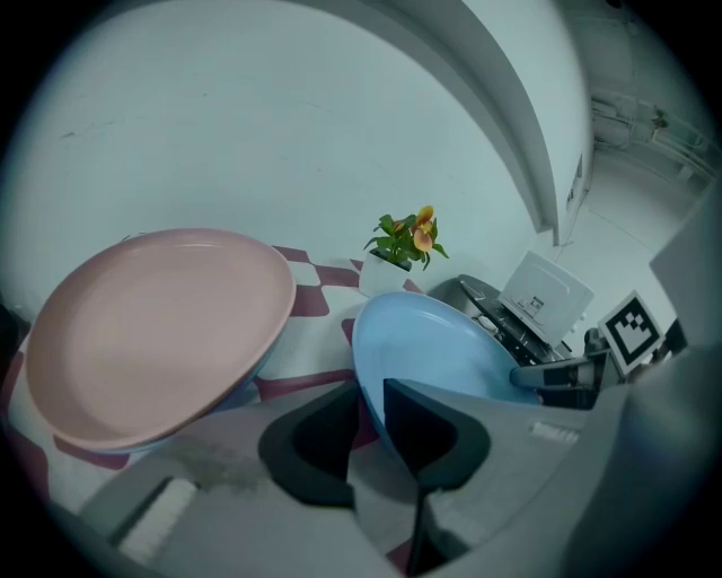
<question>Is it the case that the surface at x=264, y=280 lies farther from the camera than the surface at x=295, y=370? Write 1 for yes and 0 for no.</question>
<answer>1</answer>
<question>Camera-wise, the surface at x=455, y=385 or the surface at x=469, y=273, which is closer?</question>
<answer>The surface at x=455, y=385.</answer>
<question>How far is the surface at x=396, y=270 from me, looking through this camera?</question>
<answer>22.6 centimetres.</answer>
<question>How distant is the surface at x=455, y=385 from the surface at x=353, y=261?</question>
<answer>30.0 centimetres.</answer>
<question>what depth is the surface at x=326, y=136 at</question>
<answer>31.3 centimetres.</answer>
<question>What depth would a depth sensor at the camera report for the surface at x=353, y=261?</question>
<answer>37.4 centimetres.</answer>
